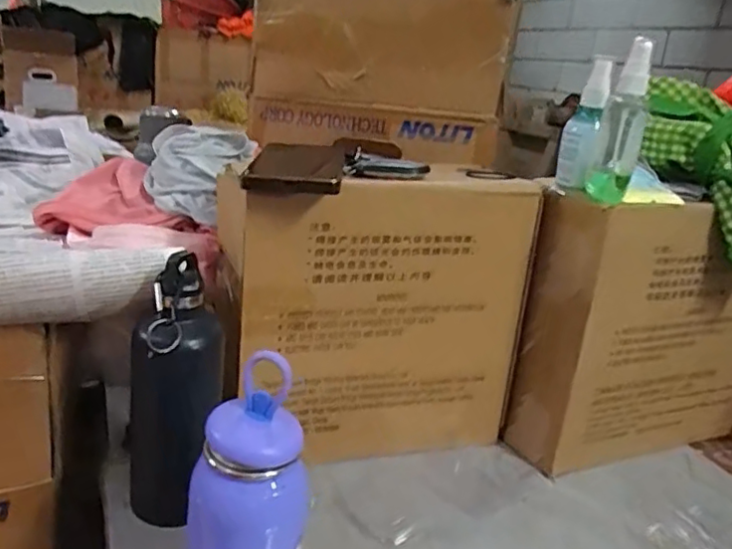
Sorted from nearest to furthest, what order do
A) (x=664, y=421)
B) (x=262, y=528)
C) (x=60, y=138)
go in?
(x=262, y=528)
(x=664, y=421)
(x=60, y=138)

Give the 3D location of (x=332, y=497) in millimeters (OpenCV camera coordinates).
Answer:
(-31, 197, 569)

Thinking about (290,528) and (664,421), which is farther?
(664,421)

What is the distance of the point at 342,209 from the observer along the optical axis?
0.538 metres

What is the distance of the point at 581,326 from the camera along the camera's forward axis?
1.962 ft

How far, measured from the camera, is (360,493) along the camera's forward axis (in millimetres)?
582

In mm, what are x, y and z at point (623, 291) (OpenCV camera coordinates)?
(233, 15, 600)

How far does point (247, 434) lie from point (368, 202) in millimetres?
235

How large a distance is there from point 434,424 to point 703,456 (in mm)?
323

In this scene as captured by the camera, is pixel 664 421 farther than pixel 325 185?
Yes

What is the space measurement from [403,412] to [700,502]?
29.5cm

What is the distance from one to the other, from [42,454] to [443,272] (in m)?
0.398

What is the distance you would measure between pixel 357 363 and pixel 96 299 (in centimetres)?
24.0

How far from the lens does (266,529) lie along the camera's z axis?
402 mm

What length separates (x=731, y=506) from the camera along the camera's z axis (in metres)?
0.643

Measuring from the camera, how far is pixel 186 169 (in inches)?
26.30

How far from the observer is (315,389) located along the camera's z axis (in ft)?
1.944

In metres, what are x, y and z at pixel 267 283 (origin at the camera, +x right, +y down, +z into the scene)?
(-0.086, 0.008, 0.543)

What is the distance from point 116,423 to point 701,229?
1.986ft

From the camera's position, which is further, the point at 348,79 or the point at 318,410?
the point at 348,79

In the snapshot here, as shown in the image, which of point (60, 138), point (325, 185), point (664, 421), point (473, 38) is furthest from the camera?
point (60, 138)

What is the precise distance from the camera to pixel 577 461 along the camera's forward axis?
66.2 cm

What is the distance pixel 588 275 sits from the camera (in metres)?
0.581
